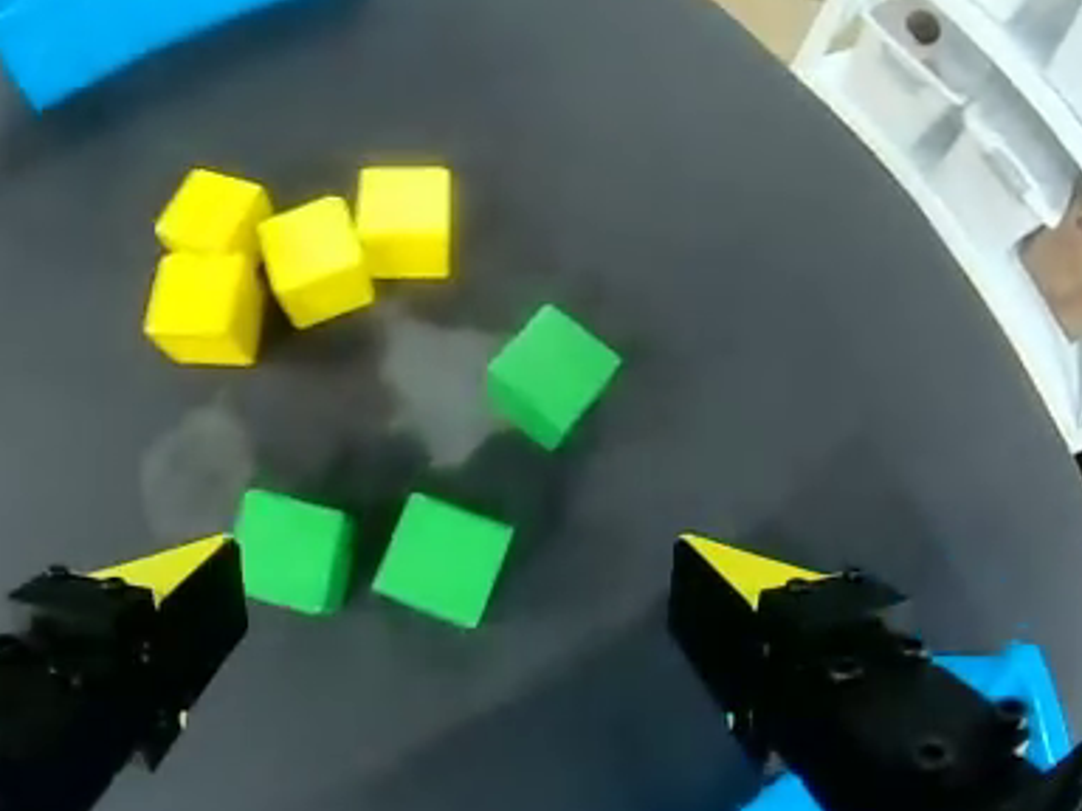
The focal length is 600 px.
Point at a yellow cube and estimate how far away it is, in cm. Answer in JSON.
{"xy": [311, 252], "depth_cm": 18.7}
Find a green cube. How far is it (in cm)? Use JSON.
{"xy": [443, 556], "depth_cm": 15.0}
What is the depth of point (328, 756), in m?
0.149
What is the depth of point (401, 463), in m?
0.189
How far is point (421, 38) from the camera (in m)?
0.270
